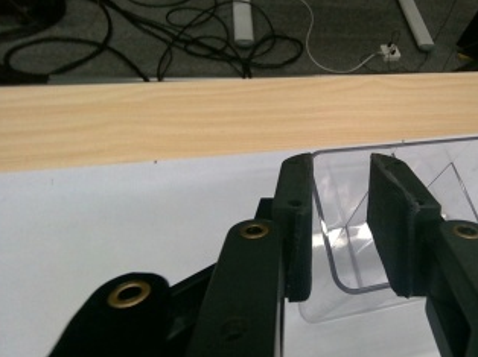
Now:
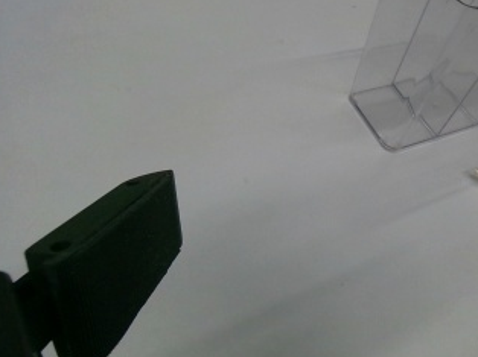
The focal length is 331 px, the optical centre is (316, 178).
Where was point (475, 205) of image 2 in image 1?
out of view
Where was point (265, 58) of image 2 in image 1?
[322, 316]
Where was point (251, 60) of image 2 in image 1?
[305, 318]
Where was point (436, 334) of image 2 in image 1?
out of view
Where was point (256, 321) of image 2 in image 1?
out of view
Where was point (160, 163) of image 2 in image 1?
out of view
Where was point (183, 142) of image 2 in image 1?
out of view
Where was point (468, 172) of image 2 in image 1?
out of view
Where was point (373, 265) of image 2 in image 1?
out of view
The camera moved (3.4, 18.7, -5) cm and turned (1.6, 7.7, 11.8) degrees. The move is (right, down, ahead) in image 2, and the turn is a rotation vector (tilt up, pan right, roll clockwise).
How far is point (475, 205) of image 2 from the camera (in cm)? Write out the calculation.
In image 1: out of view, so can't triangulate
Depth by eye ≈ 20.9 cm
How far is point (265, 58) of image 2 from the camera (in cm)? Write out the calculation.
In image 1: (322, 316)
Lens distortion: small
Corrected for the turn = (322, 316) rotated by (-1.6, -7.7, -11.8) degrees = (307, 327)
Disparity in y = 327 − 58 = 269 px
Pixels from centre = 327 − 178 = 149 px
Depth = (focal length × move down − pixels from centre × move ahead) ÷ disparity = (331 × 18.7 − 149 × (-5)) ÷ 269 = (6189.7 − (-745)) ÷ 269 = 6934.7 ÷ 269 = 25.8 cm
